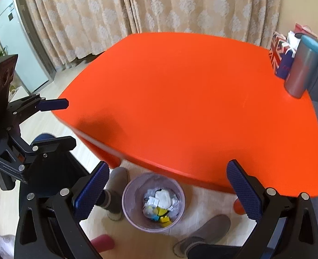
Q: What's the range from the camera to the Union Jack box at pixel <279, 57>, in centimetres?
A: Roughly 23.6 cm from the viewpoint.
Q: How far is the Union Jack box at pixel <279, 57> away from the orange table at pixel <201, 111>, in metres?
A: 0.287 m
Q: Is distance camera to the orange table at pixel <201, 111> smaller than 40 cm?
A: Yes.
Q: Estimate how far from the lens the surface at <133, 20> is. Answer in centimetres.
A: Somewhere near 94.7 cm.
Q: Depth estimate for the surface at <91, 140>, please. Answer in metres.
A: Around 0.280 m.
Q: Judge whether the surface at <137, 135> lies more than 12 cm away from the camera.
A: Yes.
